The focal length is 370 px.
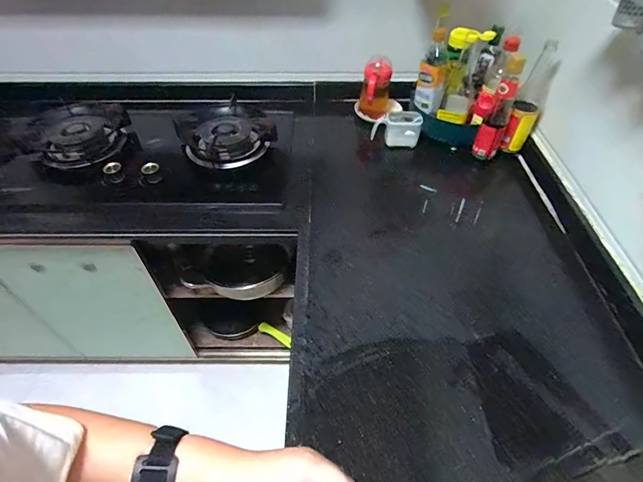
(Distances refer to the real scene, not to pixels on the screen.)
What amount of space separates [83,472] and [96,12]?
3.500ft

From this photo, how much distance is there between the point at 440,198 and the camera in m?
1.161

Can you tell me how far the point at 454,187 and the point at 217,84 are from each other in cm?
81.0

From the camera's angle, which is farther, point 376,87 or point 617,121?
point 376,87

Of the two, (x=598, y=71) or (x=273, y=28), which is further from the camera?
(x=273, y=28)

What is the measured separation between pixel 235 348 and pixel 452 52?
4.001 feet

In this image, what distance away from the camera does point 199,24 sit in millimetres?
1013

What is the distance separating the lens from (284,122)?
1.037 m

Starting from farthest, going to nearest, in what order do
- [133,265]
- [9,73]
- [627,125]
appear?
[9,73]
[133,265]
[627,125]

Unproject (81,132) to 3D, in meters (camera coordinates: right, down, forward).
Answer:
(-0.611, -0.276, 0.955)

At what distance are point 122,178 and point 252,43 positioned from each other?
578 mm

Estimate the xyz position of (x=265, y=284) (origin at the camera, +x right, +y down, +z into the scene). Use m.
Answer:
(-0.164, 0.128, 1.101)

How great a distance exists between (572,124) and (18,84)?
152.0cm

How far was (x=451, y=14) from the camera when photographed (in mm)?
1017

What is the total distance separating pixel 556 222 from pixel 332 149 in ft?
2.245

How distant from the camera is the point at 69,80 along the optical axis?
1.096 m

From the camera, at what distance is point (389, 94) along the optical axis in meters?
1.195

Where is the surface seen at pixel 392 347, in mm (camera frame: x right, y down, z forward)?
(124, 184, 650)

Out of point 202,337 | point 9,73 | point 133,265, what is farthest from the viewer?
point 202,337

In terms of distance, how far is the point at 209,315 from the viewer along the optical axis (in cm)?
143.0

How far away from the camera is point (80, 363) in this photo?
4.599 ft

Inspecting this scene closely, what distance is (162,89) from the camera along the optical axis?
3.857 feet

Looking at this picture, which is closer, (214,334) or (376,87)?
(376,87)
